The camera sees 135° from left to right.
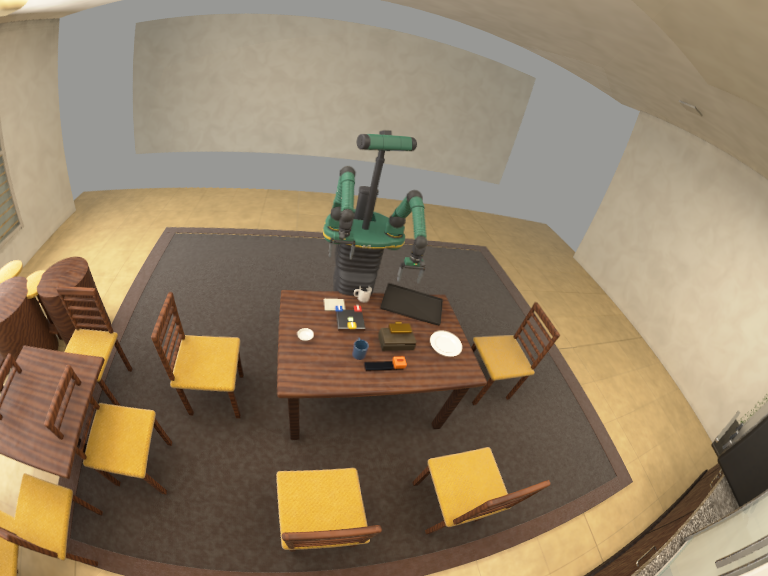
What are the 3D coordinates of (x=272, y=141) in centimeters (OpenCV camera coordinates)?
(-255.5, -335.7, 664.5)

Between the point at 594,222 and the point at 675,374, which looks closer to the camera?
the point at 675,374

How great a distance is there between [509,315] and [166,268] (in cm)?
415.8

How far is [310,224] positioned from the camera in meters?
4.551

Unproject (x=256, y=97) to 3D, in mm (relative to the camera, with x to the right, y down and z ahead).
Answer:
(-2784, -4160, 5892)

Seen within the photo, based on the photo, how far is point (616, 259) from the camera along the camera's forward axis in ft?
15.572

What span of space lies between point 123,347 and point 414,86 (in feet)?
23.901

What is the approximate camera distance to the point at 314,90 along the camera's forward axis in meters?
6.093

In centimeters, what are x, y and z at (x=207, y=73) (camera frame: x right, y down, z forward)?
(-380.5, -462.4, 522.4)

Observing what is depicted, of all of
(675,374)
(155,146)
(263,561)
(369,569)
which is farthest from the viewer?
(155,146)

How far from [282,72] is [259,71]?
1.667ft

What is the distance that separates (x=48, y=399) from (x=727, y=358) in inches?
268.67

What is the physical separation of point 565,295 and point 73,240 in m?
7.479

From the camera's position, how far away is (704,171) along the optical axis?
2.890m

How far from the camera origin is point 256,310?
9.956ft

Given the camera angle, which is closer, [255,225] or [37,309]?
[37,309]

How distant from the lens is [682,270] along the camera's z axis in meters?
3.442

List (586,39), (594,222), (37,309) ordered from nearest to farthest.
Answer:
(37,309)
(586,39)
(594,222)

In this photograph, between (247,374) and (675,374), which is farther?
(675,374)

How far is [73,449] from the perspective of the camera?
0.971m

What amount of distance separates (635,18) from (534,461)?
341.8cm

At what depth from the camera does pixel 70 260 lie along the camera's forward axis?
1.940 metres

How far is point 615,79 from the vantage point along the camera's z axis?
288.5 cm
